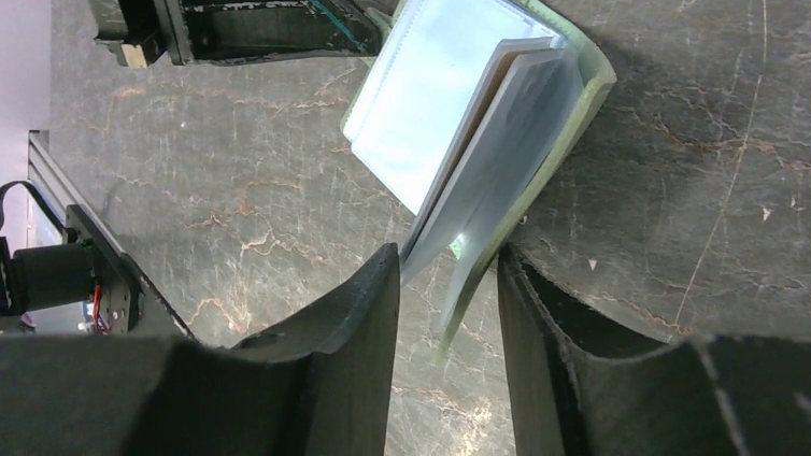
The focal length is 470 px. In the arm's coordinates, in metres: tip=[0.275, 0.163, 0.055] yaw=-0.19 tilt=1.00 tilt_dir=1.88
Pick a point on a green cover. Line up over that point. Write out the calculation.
Green cover: at (597, 71)
Spot straight below the gripper: (448, 251)
Error right in the picture ≈ 0.032 m
Error up in the picture ≈ 0.061 m
Picture right, in the arm's axes = (cos(yaw), sin(yaw)) = (cos(-0.19), sin(-0.19)) = (0.982, -0.189)
Picture up, in the arm's axes = (-sin(yaw), cos(yaw)) = (0.189, 0.982)
Move = error right × picture right + error up × picture up = 0.032 × (0.982, -0.189) + 0.061 × (0.189, 0.982) = (0.043, 0.054) m
New position = tip + move = (0.275, 0.163) + (0.043, 0.054) = (0.318, 0.217) m
Length of the move = √(0.043² + 0.054²) = 0.069 m
Lined up before moving (within 0.02 m)? 0.069 ≥ 0.02, so no
